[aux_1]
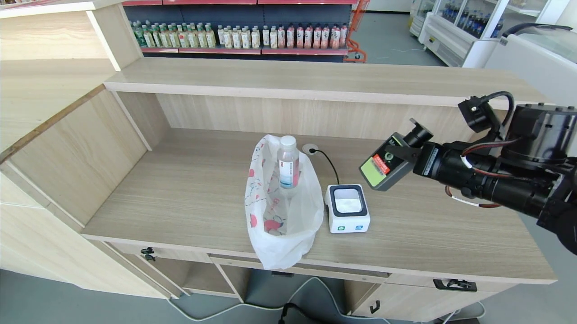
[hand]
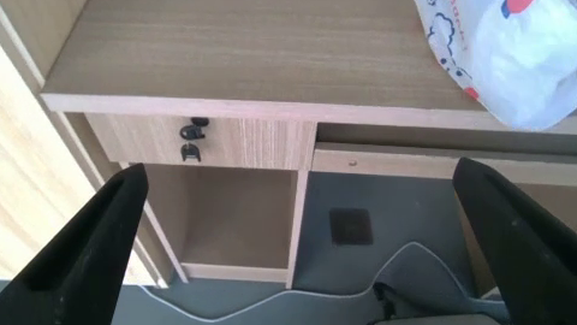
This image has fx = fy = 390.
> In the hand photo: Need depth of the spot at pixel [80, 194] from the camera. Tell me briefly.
The spot at pixel [80, 194] sits 624 millimeters from the camera.
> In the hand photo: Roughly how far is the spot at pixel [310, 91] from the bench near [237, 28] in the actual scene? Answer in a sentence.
Measured point to point, the spot at pixel [310, 91] and the bench near [237, 28] are 150 millimeters apart.
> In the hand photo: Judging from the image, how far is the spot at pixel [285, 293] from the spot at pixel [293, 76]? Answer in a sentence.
Going straight from the spot at pixel [285, 293] to the spot at pixel [293, 76] covers 729 millimeters.
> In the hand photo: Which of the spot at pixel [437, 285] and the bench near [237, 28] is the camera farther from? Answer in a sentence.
Ranking the spot at pixel [437, 285] and the bench near [237, 28] by depth, the farther comes out as the spot at pixel [437, 285].
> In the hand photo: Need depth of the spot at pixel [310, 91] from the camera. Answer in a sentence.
The camera is separated from the spot at pixel [310, 91] by 466 millimeters.
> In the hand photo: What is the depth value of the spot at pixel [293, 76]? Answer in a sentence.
The spot at pixel [293, 76] is at a depth of 482 millimeters.
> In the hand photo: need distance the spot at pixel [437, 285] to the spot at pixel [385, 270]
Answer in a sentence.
Measured point to point, the spot at pixel [437, 285] and the spot at pixel [385, 270] are 144 millimeters apart.
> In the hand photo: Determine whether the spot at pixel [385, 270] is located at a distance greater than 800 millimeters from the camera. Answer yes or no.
yes
